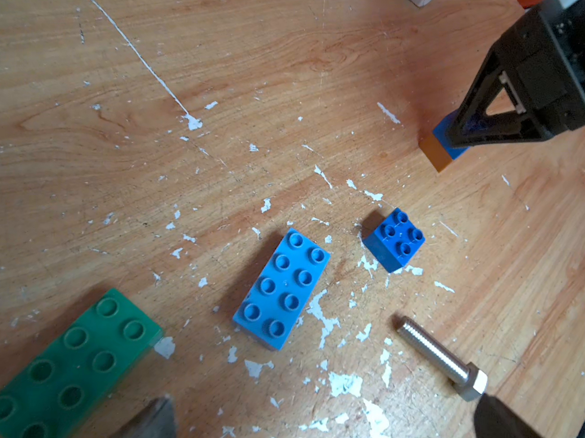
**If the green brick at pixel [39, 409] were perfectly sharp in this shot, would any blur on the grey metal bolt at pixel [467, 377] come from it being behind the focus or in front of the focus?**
behind the focus

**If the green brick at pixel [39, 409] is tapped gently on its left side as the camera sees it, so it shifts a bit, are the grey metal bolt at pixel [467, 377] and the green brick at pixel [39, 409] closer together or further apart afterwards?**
closer together

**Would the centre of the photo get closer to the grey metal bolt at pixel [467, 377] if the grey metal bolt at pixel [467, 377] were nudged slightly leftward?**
yes

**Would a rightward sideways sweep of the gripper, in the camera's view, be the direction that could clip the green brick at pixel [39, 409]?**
no

